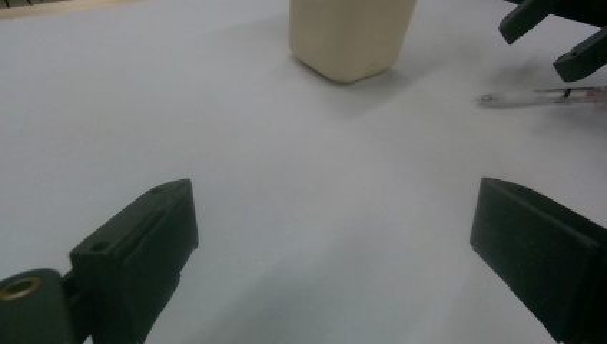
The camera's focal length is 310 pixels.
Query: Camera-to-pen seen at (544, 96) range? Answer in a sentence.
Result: Seen from the camera, the pen seen at (544, 96) lies at a depth of 0.278 m.
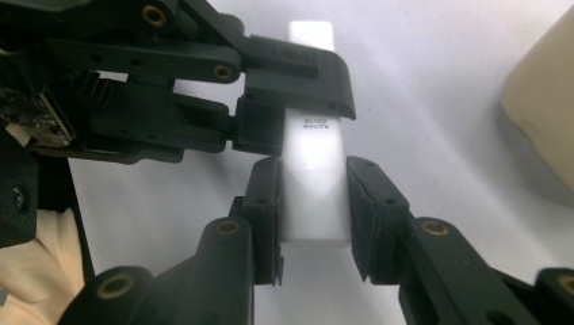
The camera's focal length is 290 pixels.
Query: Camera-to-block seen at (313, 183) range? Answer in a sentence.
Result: Seen from the camera, the block seen at (313, 183) lies at a depth of 0.089 m.
